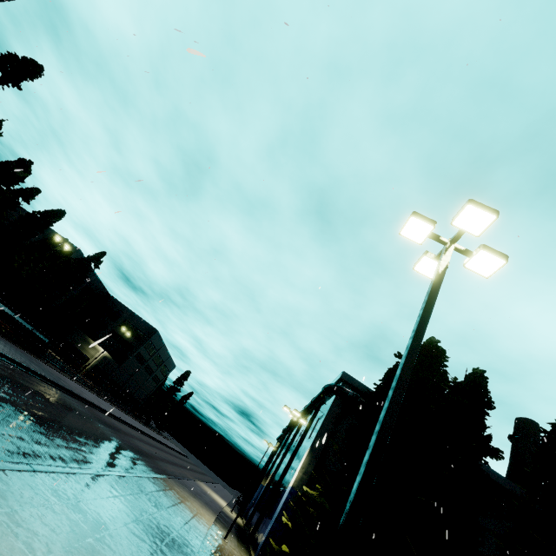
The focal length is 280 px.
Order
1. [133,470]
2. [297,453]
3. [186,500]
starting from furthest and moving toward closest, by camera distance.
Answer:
[297,453], [186,500], [133,470]

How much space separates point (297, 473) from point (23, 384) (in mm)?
20330

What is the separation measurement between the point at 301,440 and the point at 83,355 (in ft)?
139

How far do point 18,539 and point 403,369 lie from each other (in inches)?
304

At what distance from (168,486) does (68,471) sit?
13849mm

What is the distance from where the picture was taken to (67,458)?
11.4m

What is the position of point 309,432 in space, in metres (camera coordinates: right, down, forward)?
(3.71, 18.06, 32.56)

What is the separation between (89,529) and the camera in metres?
7.25

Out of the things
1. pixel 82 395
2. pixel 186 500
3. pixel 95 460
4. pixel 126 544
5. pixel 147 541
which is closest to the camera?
pixel 126 544

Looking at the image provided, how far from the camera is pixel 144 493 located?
1419 cm

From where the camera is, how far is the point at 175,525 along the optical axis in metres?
13.4

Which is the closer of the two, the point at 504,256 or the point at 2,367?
the point at 504,256

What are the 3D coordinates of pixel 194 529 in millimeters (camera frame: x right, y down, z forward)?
(-4587, 13761, 15211)

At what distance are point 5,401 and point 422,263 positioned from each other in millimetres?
17078

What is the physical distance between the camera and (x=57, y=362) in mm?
37344

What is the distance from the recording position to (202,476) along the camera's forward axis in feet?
201

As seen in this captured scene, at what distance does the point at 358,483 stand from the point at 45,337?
35146mm

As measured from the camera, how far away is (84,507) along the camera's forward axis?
809 cm

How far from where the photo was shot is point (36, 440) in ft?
34.9

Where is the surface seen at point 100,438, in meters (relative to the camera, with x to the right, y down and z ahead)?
(-12.25, 11.05, 19.17)

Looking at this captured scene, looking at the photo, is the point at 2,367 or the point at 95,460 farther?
the point at 2,367

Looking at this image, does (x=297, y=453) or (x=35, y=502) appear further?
(x=297, y=453)

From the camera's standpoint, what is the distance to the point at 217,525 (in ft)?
75.7
